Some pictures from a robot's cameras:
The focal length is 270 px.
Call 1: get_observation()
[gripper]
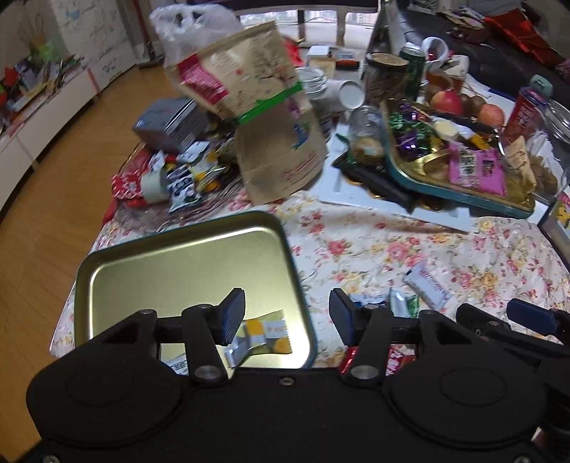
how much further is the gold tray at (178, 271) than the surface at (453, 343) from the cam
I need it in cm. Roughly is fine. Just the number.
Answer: 25
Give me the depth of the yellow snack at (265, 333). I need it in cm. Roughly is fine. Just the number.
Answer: 27
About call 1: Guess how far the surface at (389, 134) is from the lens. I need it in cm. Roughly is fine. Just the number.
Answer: 34
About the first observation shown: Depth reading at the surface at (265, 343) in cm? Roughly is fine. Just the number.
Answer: 26
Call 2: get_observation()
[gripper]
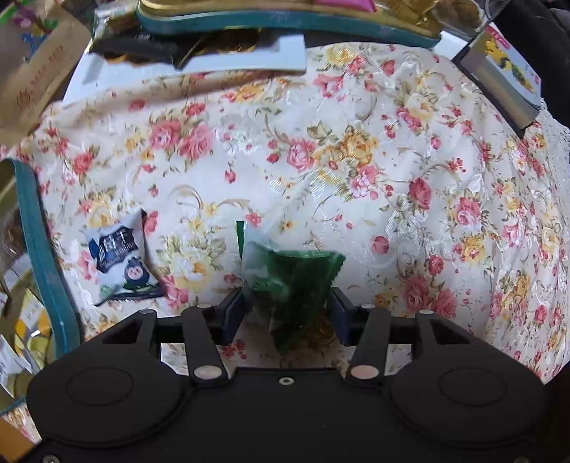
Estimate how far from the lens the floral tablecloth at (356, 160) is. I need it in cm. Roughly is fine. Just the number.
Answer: 18
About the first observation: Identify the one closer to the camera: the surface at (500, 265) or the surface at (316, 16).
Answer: surface at (500, 265)
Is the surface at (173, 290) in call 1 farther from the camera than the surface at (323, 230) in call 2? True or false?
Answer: true
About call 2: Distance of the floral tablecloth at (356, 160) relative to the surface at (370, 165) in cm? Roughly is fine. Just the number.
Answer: 1
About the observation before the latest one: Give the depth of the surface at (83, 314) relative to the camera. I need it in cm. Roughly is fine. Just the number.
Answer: 27
